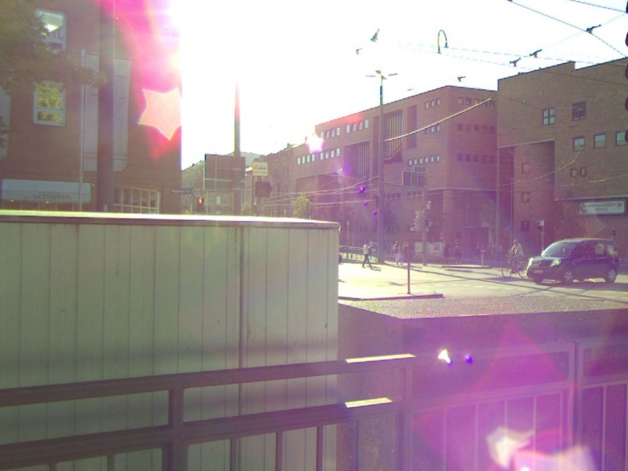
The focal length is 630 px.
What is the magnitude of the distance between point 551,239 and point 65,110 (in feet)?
182

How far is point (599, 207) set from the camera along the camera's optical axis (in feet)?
208

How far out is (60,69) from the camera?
13737 millimetres

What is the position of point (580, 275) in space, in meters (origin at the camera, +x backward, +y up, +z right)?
(-25.72, -1.67, 11.41)

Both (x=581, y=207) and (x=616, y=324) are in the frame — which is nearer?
(x=616, y=324)

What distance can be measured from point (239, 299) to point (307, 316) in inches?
137

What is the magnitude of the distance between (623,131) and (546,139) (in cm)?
7061

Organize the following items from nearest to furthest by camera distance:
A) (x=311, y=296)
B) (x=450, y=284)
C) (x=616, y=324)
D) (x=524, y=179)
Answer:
(x=616, y=324)
(x=311, y=296)
(x=450, y=284)
(x=524, y=179)

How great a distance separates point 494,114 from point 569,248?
52999mm

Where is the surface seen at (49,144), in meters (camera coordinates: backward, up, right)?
(-26.67, 3.50, -10.53)

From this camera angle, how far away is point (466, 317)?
40.5 feet

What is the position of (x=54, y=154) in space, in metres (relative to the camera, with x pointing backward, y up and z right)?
(-26.74, 3.14, -10.37)

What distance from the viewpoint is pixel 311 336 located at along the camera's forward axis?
10.0 m

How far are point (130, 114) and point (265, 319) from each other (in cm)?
1821

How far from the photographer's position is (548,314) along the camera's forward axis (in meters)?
12.8

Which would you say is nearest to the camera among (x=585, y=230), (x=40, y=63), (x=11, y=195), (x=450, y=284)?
(x=40, y=63)

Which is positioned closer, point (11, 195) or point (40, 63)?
point (40, 63)

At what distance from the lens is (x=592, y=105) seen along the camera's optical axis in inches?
2520

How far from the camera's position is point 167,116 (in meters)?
28.4

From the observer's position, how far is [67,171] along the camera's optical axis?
88.5 feet

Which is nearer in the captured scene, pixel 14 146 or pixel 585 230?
pixel 14 146

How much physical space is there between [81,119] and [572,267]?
745 inches

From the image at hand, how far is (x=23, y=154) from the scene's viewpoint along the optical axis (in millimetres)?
26358
